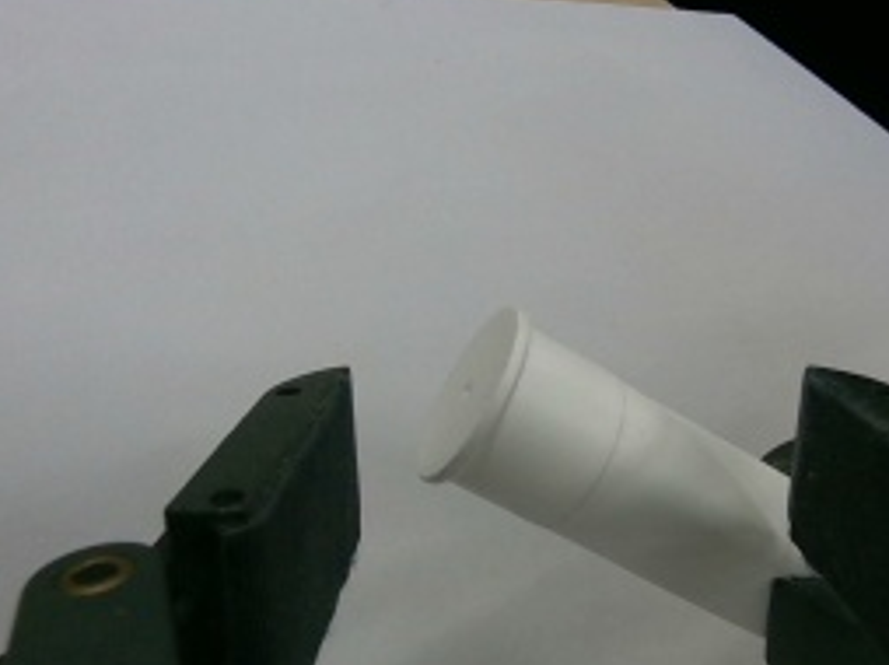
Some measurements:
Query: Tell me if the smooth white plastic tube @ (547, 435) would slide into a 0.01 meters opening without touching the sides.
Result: No
